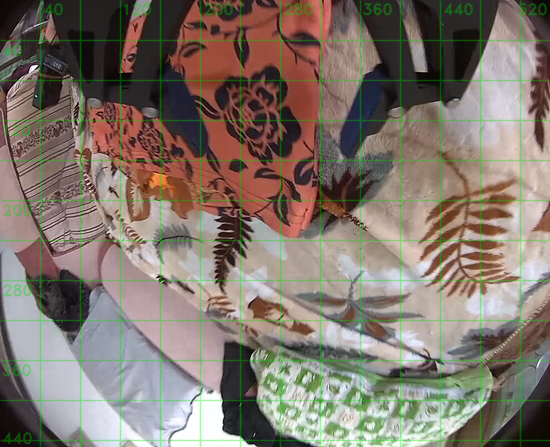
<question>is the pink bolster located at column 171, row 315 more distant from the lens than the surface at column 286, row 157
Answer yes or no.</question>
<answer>Yes</answer>
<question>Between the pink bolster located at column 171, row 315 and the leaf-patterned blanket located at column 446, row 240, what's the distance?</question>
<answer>0.634 meters</answer>
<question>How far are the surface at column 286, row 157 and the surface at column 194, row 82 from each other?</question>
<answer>0.116 meters</answer>
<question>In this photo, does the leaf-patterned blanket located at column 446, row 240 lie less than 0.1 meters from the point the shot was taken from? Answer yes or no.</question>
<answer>No</answer>
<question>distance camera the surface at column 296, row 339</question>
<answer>0.366 meters</answer>
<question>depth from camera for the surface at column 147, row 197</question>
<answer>0.347 meters</answer>
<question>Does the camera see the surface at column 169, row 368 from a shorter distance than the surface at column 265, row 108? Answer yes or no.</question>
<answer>No</answer>
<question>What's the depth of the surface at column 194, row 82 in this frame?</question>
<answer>0.160 meters</answer>
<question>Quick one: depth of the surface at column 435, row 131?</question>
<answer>0.105 meters</answer>
